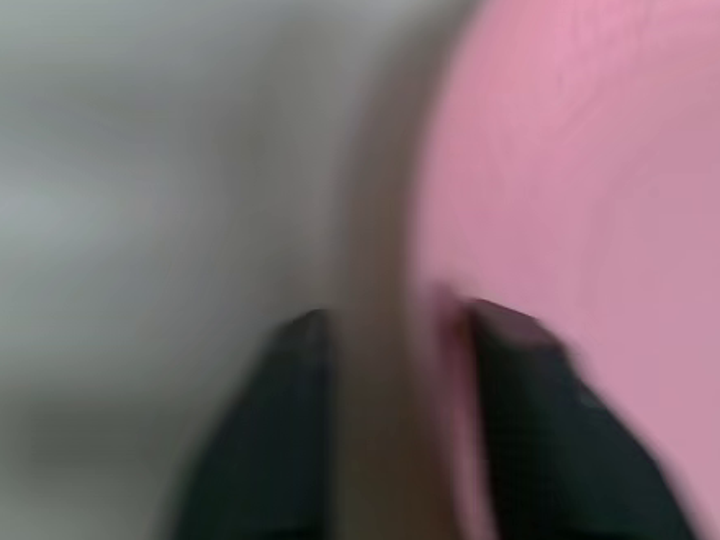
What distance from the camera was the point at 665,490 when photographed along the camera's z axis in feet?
0.214

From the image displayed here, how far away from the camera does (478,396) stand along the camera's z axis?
8.3 cm

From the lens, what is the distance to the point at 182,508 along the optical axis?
0.208 ft

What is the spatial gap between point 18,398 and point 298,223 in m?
0.049

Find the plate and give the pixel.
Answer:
(673, 177)

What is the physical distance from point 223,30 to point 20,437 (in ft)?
0.254

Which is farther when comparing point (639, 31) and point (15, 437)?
point (639, 31)

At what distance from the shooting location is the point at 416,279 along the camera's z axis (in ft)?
0.322

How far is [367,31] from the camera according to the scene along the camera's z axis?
12.4 cm

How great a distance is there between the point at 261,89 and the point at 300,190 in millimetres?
21

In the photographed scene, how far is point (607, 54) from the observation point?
13.0 cm

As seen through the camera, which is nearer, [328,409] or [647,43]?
[328,409]

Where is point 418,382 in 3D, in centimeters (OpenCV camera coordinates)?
(0.8, 1.5, 8.9)

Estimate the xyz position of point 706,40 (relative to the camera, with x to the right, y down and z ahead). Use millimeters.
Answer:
(75, -50, 143)

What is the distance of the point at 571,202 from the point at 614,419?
0.058 metres

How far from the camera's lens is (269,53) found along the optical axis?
119 mm

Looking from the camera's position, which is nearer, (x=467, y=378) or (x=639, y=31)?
(x=467, y=378)

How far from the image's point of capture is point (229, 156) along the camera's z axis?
4.33 inches
